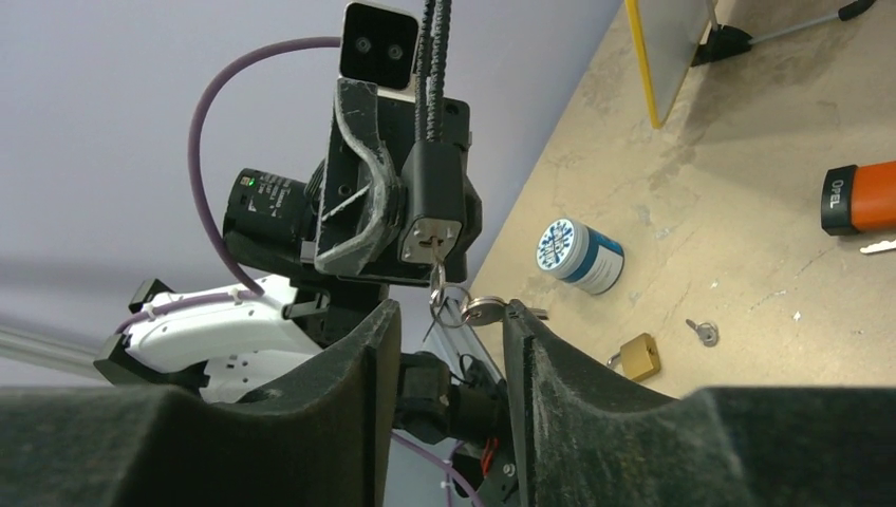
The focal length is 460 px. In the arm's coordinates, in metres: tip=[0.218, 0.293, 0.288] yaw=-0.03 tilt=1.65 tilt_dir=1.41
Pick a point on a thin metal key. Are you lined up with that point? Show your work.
Thin metal key: at (707, 332)
Where the gripper would land, going straight down: (886, 485)
Gap right in the picture ≈ -0.046 m
Gap up in the picture ≈ 0.135 m
Picture right, in the arm's axes = (cos(yaw), sin(yaw)) = (cos(-0.03), sin(-0.03)) = (1.000, -0.030)
Picture up, in the arm's axes = (-sin(yaw), cos(yaw)) = (0.030, 1.000)
Move = gap right × picture right + gap up × picture up = -0.046 × (1.000, -0.030) + 0.135 × (0.030, 1.000) = (-0.042, 0.136) m
Target = tip + move = (0.218, 0.293) + (-0.042, 0.136) = (0.176, 0.429) m
Length of the move = √((-0.042)² + 0.136²) = 0.142 m
Lined up (within 0.02 m)? 0.142 ≥ 0.02, so no
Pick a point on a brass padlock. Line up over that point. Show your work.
Brass padlock: at (639, 356)
Where the gripper would land, going straight down: (886, 485)
Gap right in the picture ≈ -0.105 m
Gap up in the picture ≈ 0.143 m
Picture right, in the arm's axes = (cos(yaw), sin(yaw)) = (cos(-0.03), sin(-0.03)) = (1.000, -0.030)
Picture up, in the arm's axes = (-sin(yaw), cos(yaw)) = (0.030, 1.000)
Move = gap right × picture right + gap up × picture up = -0.105 × (1.000, -0.030) + 0.143 × (0.030, 1.000) = (-0.101, 0.146) m
Target = tip + move = (0.218, 0.293) + (-0.101, 0.146) = (0.117, 0.439) m
Length of the move = √((-0.101)² + 0.146²) = 0.178 m
Lined up already (within 0.02 m)? 0.178 ≥ 0.02, so no
